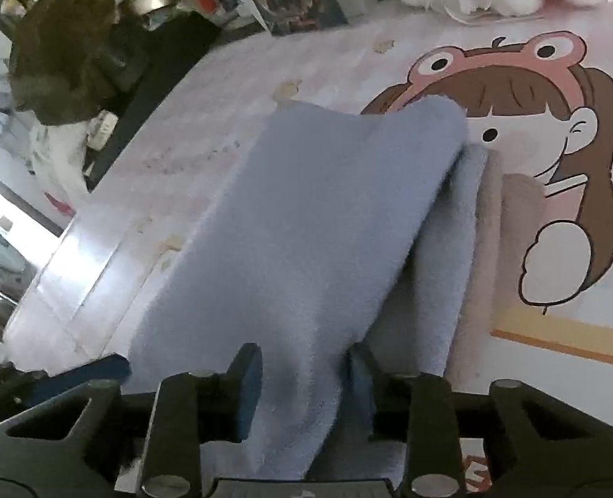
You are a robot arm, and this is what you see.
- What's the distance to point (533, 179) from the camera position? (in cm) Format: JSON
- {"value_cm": 21.2}
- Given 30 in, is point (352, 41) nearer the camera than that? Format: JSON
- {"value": true}
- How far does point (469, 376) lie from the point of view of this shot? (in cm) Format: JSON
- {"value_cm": 17.8}
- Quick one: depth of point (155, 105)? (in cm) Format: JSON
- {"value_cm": 69.1}
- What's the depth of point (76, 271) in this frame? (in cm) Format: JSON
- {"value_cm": 50.4}
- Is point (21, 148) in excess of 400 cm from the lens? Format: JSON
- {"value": false}
